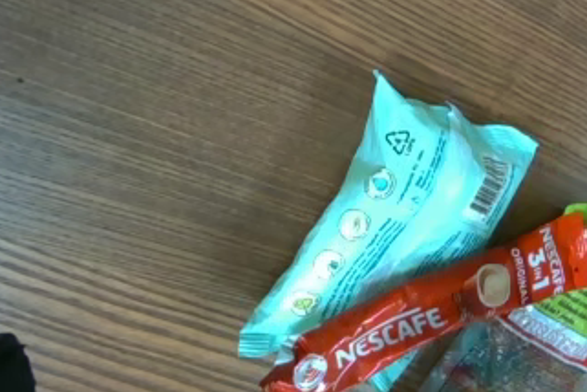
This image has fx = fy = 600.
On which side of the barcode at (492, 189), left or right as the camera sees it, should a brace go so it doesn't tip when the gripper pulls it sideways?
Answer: left
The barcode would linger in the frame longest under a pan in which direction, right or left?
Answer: right
